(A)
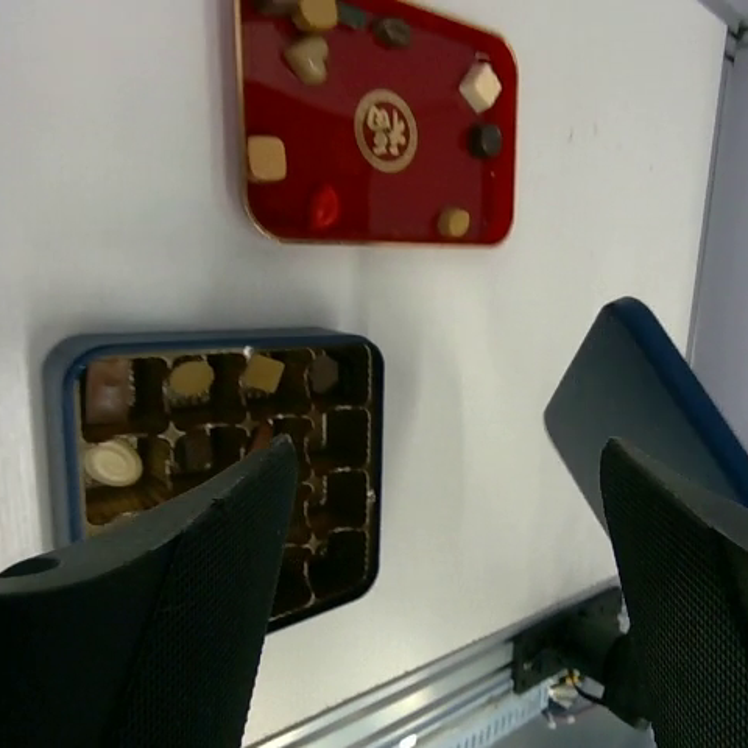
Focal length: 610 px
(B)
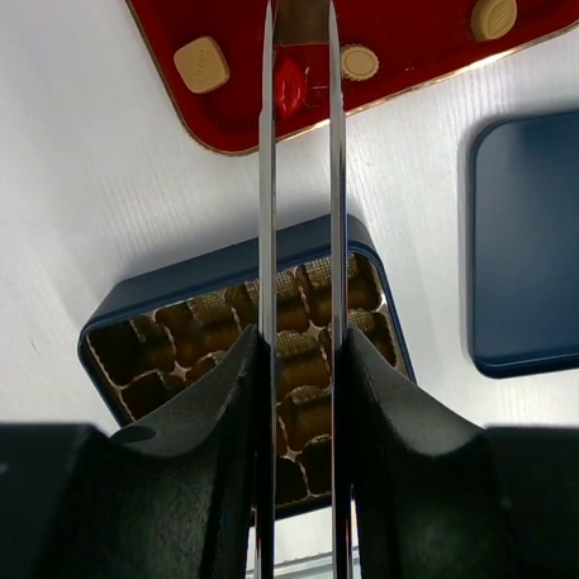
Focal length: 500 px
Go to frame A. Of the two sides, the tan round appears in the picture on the left.
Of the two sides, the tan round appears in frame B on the right.
